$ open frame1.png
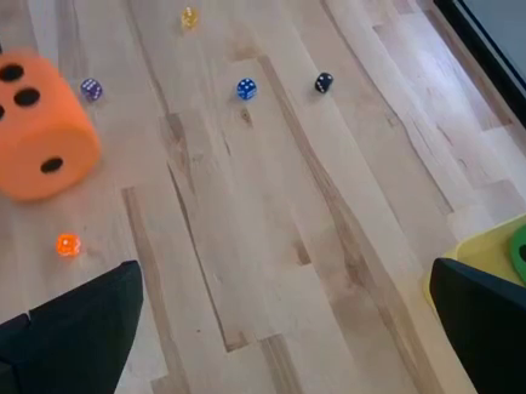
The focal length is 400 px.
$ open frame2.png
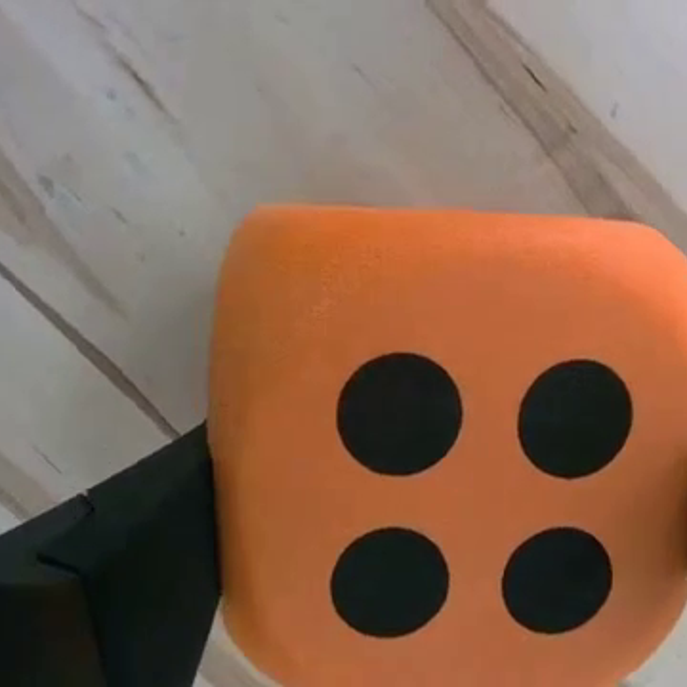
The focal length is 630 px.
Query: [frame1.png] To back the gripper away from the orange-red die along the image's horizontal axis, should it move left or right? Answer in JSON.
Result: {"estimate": "right"}
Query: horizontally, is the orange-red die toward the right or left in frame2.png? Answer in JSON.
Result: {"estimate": "right"}
